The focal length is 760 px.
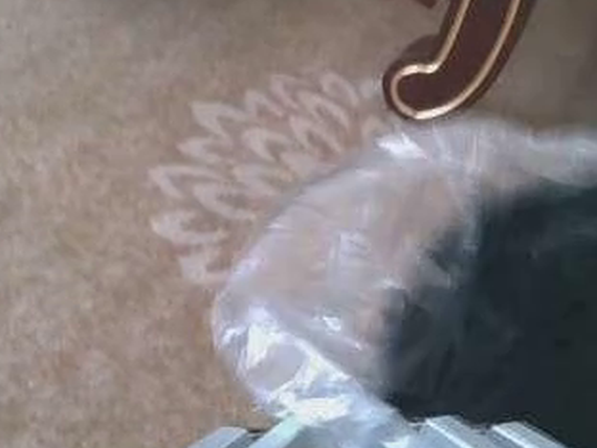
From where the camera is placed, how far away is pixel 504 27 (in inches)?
25.50

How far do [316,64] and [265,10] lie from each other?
96 millimetres

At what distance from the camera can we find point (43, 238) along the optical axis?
0.51m

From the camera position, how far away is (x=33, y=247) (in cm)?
49.7

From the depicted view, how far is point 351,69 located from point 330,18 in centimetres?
9.3

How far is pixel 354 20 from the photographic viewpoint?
33.07 inches

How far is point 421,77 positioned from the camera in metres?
0.70

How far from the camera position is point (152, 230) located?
53.8cm

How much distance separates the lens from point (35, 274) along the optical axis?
483 millimetres

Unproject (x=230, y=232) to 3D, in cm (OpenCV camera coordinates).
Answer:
(-5.0, 0.7, 55.9)

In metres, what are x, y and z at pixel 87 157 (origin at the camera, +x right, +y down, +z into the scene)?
(-0.159, -0.049, 0.570)

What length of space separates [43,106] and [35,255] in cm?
15.4

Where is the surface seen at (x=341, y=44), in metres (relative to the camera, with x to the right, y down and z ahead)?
(0.045, -0.188, 0.795)

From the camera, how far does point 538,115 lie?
2.673 feet

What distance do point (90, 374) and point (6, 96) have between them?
0.26 meters

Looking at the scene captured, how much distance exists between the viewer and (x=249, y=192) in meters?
0.59
